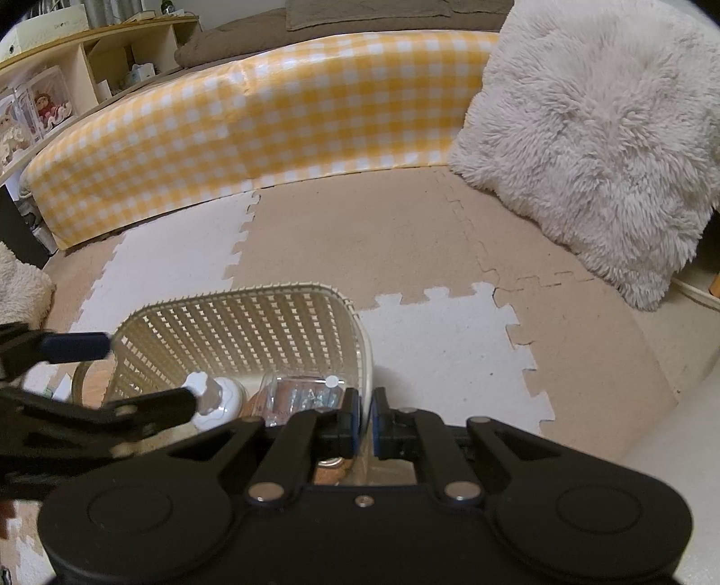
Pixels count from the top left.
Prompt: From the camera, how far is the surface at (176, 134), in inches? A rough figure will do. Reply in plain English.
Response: Around 16 in.

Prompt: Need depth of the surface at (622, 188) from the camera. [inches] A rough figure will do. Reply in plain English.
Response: Roughly 9 in.

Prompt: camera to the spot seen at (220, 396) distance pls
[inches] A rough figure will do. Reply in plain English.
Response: Approximately 9 in.

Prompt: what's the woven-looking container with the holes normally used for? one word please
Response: storage

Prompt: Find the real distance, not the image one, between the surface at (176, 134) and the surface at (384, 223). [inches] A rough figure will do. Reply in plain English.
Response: Looks like 14 in.

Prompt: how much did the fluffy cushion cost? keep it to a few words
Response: can't tell from the photo

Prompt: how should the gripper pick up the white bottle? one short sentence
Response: grip it gently around the body and lift it straight up.

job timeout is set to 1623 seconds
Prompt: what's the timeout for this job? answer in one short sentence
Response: the timeout is 1623 seconds.

